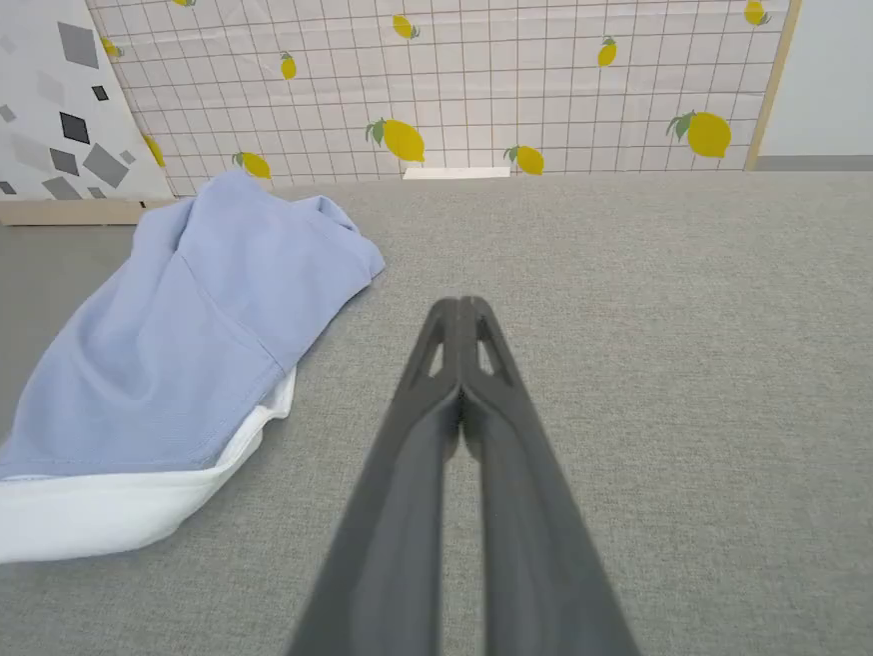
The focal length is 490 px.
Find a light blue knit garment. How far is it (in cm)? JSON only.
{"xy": [183, 346], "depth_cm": 24.2}
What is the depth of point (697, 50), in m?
0.83
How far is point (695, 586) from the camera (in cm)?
18.8
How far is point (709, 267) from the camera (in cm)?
32.8
